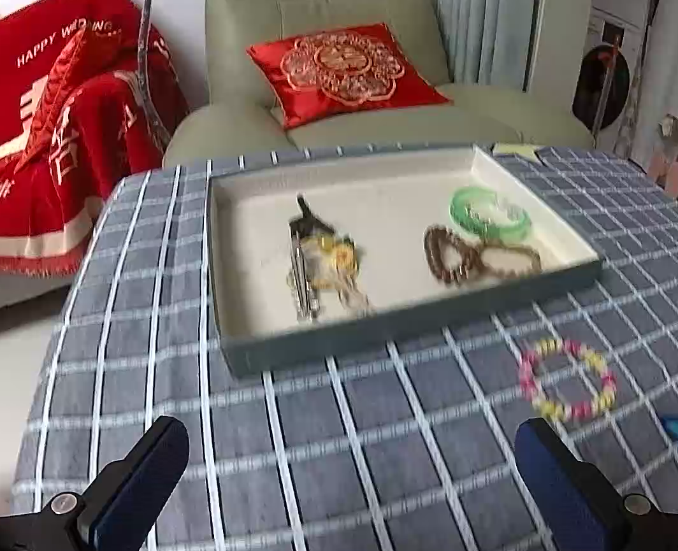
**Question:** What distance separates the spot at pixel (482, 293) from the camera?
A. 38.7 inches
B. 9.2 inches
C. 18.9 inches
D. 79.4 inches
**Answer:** B.

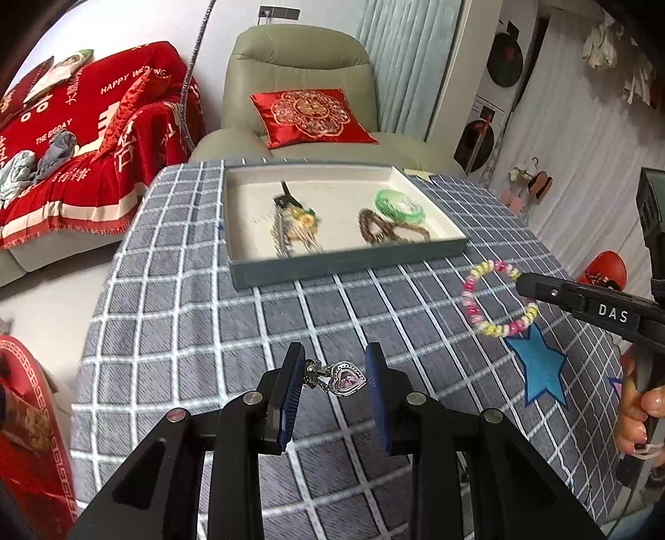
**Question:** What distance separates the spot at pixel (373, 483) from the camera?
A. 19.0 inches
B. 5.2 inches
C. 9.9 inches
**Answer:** B.

